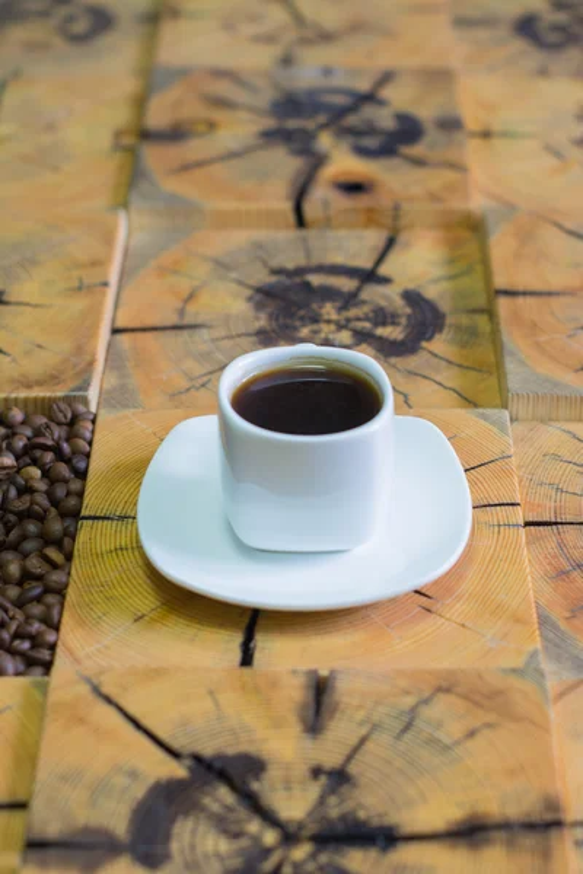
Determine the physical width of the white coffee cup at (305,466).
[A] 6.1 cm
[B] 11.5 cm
A
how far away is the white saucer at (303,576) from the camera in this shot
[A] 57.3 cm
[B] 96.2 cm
A
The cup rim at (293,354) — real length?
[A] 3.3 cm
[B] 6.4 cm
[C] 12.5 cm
B
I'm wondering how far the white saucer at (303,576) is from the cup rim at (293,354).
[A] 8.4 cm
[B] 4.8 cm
A
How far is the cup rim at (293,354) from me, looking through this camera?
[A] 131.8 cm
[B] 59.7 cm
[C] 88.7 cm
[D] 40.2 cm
B
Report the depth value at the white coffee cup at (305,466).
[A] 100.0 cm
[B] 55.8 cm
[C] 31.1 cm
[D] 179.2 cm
B
